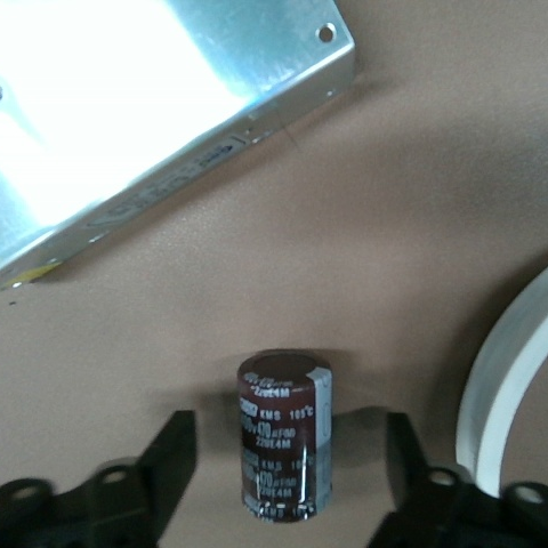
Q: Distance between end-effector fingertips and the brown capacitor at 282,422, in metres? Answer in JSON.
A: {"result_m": 0.041}
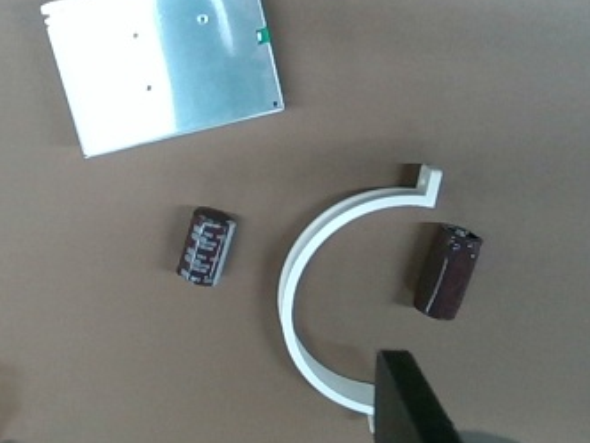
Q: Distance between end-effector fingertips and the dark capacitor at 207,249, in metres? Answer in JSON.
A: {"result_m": 0.296}
